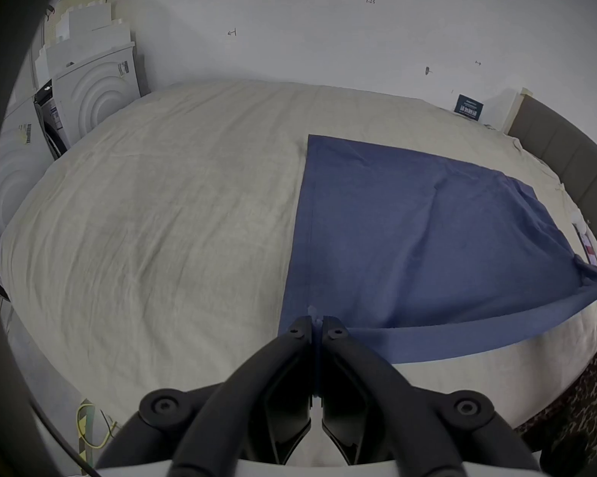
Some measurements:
1. I want to know how far the point at column 471, row 386 is from the camera. In centimeters, please. Roughly is fine.
The point at column 471, row 386 sits about 14 cm away.
2. What distance is the point at column 465, row 194 from the camera at? In centimeters, please. Roughly is fine.
It's roughly 31 cm from the lens.
3. Now find how far the point at column 454, row 268 is from the point at column 471, row 386. In centimeters, please. Roughly is fine.
About 15 cm.
4. Estimate how far from the lens the point at column 305, row 229 is. In centimeters, please. Roughly is fine.
Close to 27 cm.
5. What is the Euclidean distance between the point at column 460, row 247 and the point at column 455, row 119? In centimeters, please. Roughly is fine.
They're about 81 cm apart.
6. Tell me the distance from the camera to the point at column 460, row 247. In centimeters, please. Roughly is fine.
I'd say 24 cm.
